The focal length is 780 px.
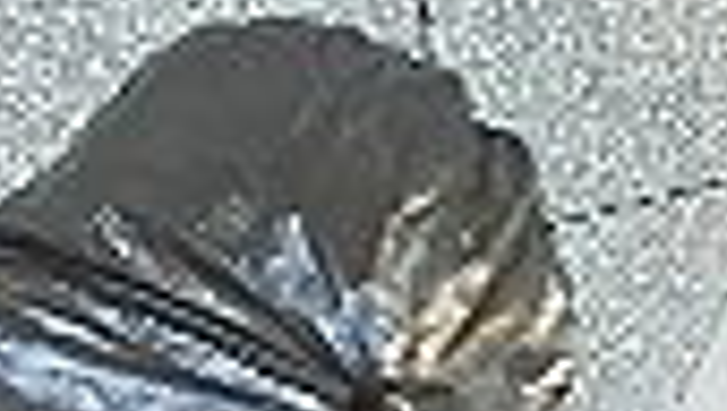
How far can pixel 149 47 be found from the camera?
881mm

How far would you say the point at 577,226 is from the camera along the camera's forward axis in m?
1.038

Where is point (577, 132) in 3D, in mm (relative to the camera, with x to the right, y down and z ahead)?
(296, -101, 1044)

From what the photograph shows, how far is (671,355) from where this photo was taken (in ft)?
3.541

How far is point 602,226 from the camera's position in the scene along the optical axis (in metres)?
1.051

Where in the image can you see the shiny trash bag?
(243, 158)

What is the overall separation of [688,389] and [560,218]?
0.346 metres

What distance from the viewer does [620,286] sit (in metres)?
1.055

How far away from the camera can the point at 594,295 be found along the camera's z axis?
1042mm

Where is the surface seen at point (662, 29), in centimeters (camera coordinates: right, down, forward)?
(44.0, -25.9, 109.3)

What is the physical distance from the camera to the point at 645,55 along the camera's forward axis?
108.4cm

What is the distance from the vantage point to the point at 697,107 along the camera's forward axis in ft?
3.639
